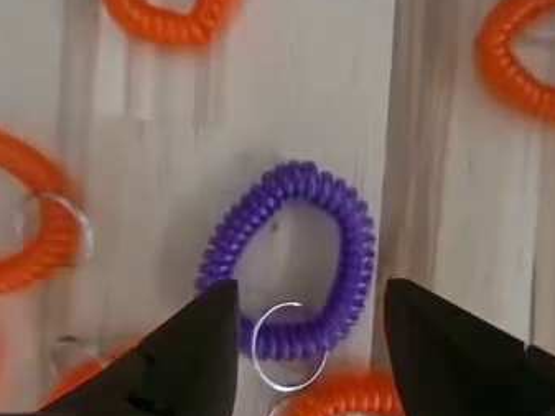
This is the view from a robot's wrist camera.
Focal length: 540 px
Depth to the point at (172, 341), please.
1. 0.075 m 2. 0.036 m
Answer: 1
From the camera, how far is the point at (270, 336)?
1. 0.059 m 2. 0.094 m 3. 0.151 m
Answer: 3
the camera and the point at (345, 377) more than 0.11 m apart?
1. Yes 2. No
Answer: 1
